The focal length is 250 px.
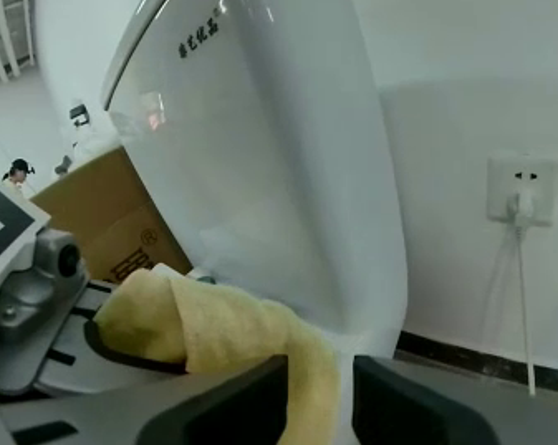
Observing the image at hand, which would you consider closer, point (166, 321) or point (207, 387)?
point (207, 387)

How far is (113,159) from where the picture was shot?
0.450 meters

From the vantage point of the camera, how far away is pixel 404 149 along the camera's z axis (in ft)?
0.966

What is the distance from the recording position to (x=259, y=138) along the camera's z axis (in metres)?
0.152

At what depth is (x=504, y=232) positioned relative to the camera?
0.818 feet

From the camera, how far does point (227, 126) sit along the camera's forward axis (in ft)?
0.541

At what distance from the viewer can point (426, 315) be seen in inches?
16.67

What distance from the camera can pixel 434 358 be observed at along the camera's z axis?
0.466 metres

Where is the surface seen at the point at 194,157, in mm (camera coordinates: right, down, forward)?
(-76, -57, 218)

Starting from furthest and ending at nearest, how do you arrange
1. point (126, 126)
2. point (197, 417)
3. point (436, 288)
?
point (436, 288)
point (126, 126)
point (197, 417)

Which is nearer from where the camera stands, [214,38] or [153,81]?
[214,38]

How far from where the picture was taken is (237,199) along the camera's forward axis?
20.7cm

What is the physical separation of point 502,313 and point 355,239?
0.360 metres

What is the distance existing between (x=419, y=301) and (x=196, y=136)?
0.458 meters

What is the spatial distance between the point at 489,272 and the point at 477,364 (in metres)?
0.276

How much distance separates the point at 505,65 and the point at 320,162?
23.4 cm

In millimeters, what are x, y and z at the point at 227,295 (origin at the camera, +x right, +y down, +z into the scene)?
(-28, 39, 133)

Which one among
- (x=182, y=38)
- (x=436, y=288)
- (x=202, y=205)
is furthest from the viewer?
(x=436, y=288)

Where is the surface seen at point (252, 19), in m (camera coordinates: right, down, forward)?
(-0.017, -0.107, 0.113)

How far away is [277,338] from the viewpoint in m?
0.123

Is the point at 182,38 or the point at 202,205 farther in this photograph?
the point at 202,205

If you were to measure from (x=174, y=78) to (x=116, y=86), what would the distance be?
155mm

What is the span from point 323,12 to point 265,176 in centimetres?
11.9
